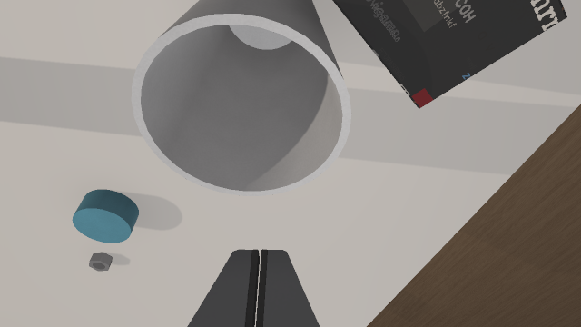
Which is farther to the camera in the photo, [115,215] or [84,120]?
[115,215]

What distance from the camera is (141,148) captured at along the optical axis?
281 mm

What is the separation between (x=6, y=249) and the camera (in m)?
0.378

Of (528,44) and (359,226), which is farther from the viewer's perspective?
(359,226)

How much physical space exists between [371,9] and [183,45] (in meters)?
0.079

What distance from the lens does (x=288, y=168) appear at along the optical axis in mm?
152

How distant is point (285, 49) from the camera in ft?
0.706

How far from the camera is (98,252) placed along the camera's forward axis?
0.378m

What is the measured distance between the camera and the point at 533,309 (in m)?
2.276

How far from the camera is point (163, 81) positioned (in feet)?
0.451

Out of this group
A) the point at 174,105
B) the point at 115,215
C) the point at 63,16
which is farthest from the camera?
the point at 115,215

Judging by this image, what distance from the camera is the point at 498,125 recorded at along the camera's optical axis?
0.260m

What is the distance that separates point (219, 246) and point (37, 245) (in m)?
0.187

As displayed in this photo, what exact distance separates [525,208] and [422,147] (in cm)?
168.5

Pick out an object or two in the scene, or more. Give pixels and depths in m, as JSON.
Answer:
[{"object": "cylinder", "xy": [106, 216], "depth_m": 0.304}, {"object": "nut", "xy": [100, 262], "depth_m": 0.372}]

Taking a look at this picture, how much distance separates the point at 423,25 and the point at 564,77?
17.9 centimetres

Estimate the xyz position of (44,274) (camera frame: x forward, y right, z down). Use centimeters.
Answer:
(41.1, -27.8, 12.6)

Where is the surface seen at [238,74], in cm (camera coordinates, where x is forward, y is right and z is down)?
(19.8, -2.8, -4.9)
